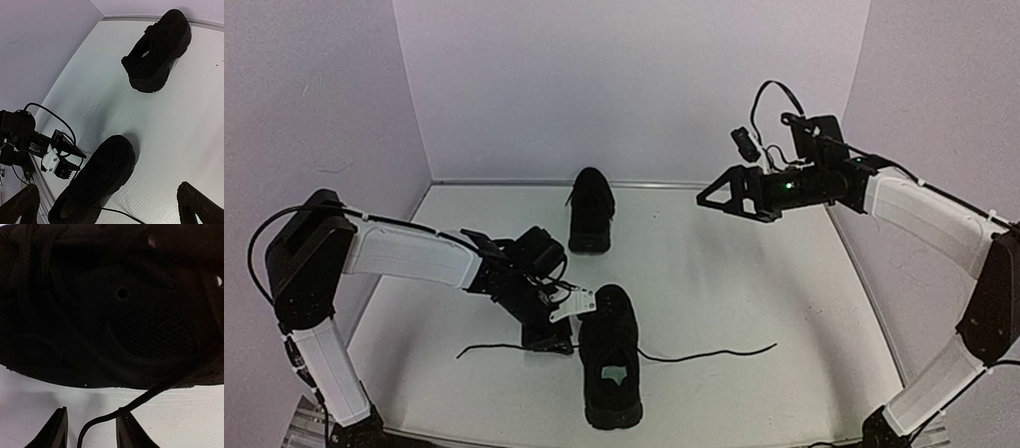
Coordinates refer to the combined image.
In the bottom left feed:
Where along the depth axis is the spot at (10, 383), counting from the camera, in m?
0.114 meters from the camera.
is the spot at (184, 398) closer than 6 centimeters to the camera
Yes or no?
no
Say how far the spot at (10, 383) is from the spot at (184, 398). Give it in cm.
approx 15.8 centimeters
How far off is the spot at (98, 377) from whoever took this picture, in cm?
It's 6.5 centimeters away.
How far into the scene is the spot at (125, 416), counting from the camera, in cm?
Around 8.2 centimeters.
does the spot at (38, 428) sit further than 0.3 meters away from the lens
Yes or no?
no
